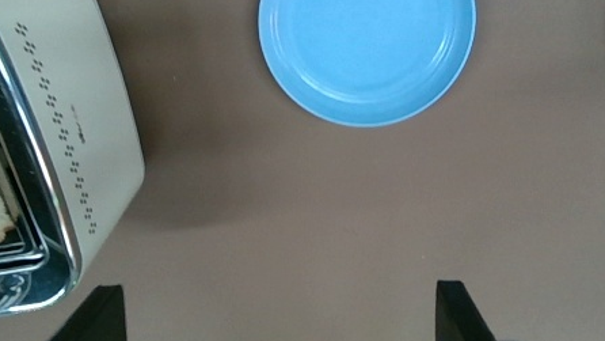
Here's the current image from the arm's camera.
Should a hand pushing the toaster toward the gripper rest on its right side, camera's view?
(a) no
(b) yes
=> (a)
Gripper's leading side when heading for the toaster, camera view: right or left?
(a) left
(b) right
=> (a)
